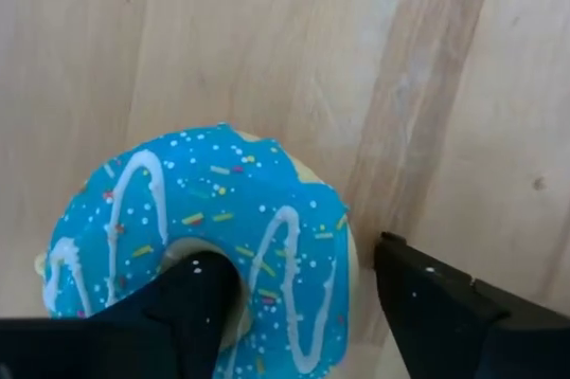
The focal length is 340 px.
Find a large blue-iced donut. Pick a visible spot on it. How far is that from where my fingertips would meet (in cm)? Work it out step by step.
Where the fingertips would meet: pixel (302, 247), depth ~ 10.9 cm
Large blue-iced donut: pixel (203, 231), depth ~ 7.6 cm
Forward = object depth - fingertip depth = 7.6 - 10.9 = -3.3 cm
Right of the fingertips ~ -2.5 cm
Down from the fingertips ~ -0.9 cm
Distance = sqrt(forward**2 + right**2 + down**2) = sqrt((-3.3)**2 + (-2.5)**2 + (-0.9)**2) = 4.2 cm
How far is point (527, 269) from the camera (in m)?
0.106
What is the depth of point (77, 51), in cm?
9.6
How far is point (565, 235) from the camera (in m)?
0.104
